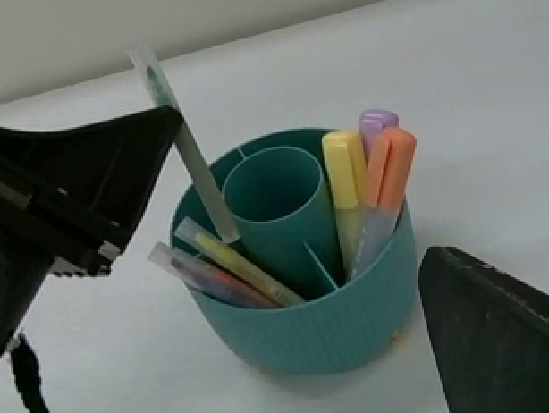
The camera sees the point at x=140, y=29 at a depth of 29.0in.
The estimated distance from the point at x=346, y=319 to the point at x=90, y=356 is 8.6in.
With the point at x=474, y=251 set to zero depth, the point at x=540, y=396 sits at -15.6in.
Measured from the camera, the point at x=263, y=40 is 28.9in away.
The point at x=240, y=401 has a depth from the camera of 18.3in.
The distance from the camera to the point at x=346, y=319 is 15.8in.
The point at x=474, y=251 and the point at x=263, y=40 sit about 13.7in from each other.
